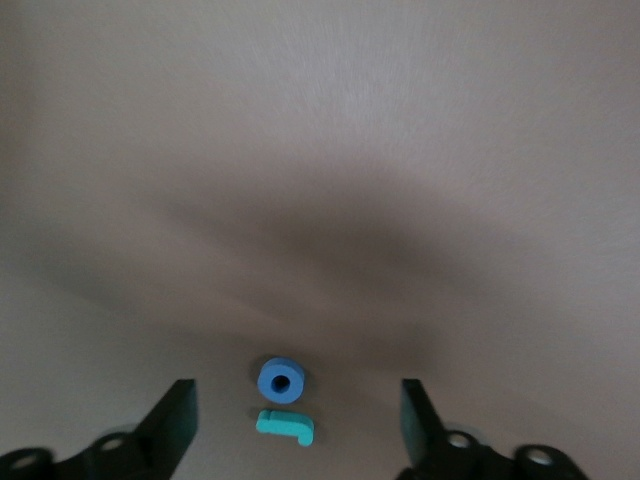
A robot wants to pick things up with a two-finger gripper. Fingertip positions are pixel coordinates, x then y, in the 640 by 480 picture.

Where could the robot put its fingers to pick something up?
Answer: [[242, 401], [331, 445]]

